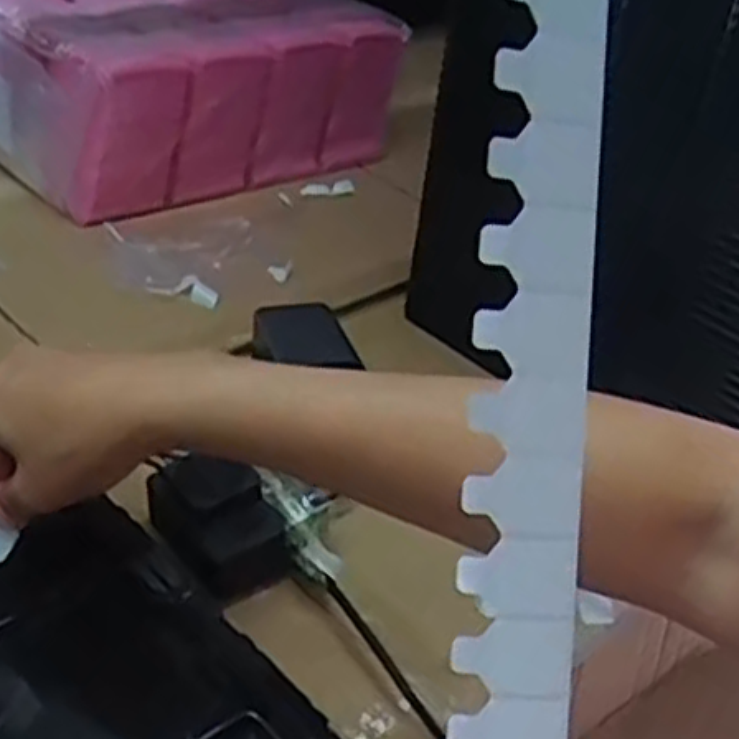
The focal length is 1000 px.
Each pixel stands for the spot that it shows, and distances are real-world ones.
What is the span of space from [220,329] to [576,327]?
1.683ft

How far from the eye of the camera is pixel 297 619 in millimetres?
524

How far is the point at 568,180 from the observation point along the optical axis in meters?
0.24

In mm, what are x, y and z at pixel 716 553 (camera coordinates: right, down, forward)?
(124, 66, 355)

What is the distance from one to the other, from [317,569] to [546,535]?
299mm

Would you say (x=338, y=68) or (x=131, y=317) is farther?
(x=338, y=68)

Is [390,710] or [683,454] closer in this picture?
[683,454]

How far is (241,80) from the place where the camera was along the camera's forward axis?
2.729 ft

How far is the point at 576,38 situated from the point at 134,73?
57.7 centimetres

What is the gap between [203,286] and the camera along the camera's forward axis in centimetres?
74.1

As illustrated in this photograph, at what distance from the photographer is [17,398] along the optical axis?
434 millimetres

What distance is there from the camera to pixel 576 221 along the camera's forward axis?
247mm

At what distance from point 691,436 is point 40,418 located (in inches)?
10.43

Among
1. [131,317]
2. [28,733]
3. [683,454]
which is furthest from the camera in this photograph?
[131,317]

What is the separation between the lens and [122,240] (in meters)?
0.77

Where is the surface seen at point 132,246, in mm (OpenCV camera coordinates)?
(-180, -93, 765)

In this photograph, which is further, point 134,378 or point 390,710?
point 390,710

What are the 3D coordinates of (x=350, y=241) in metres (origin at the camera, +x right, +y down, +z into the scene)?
(-0.016, -0.111, 0.872)

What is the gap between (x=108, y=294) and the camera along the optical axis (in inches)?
28.64

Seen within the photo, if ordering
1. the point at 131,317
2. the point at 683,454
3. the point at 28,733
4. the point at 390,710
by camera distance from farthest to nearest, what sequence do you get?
the point at 131,317 > the point at 390,710 > the point at 28,733 > the point at 683,454

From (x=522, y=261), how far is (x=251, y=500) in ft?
1.05

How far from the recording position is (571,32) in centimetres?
24.6

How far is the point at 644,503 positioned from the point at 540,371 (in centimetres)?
14.5
